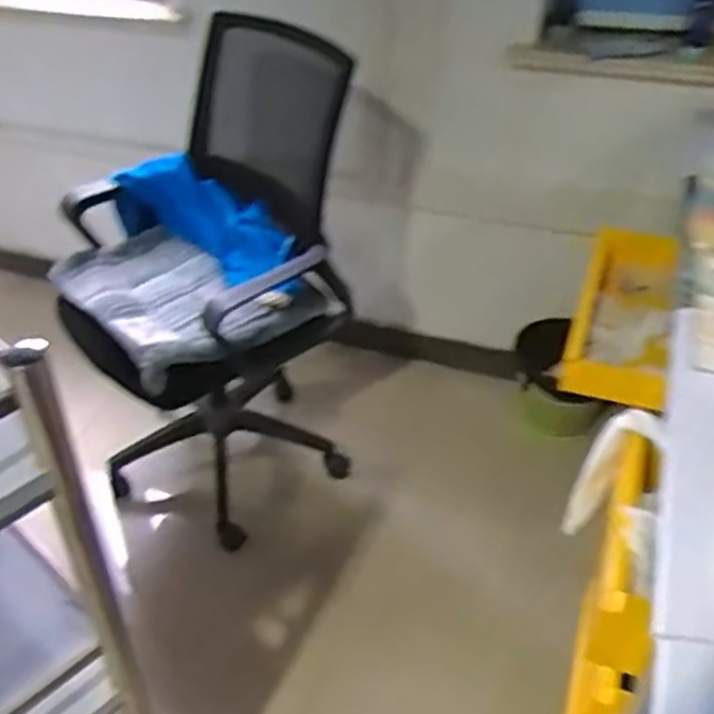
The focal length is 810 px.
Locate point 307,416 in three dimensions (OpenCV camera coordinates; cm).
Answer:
(-13.9, 15.9, 215.3)

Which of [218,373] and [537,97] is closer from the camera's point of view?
[218,373]

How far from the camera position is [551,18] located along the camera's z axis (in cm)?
172.5

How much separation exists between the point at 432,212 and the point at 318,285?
505 mm

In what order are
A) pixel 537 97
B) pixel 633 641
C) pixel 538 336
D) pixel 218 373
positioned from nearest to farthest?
pixel 633 641
pixel 218 373
pixel 537 97
pixel 538 336

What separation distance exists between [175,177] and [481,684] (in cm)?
123.5

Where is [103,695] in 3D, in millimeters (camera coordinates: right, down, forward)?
(-315, 419, 974)

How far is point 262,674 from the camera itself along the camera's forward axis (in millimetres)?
1576

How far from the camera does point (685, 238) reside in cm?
121.8

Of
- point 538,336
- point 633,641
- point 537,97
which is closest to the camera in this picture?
point 633,641

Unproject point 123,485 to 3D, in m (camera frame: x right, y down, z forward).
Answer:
(-0.572, 0.313, 1.928)

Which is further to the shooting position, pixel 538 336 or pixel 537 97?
pixel 538 336

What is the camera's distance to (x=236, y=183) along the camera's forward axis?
1.81 m

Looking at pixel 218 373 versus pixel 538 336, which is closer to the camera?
pixel 218 373

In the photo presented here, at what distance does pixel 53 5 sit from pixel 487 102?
5.169 feet

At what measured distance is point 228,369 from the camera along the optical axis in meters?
1.55

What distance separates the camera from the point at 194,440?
1902 millimetres

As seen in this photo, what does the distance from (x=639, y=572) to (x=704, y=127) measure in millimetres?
959

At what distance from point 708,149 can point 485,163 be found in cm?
52.5

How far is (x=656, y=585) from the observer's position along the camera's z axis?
0.78m

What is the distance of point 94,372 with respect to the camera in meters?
1.89

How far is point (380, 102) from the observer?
1.84m

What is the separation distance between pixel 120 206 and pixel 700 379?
52.10 inches
